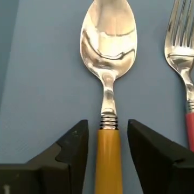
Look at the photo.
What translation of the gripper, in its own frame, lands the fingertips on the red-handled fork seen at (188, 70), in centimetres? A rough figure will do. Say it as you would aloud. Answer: right: seven centimetres; up: three centimetres; forward: four centimetres
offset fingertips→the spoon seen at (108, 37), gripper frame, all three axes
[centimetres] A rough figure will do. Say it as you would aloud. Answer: right: zero centimetres; up: five centimetres; forward: four centimetres
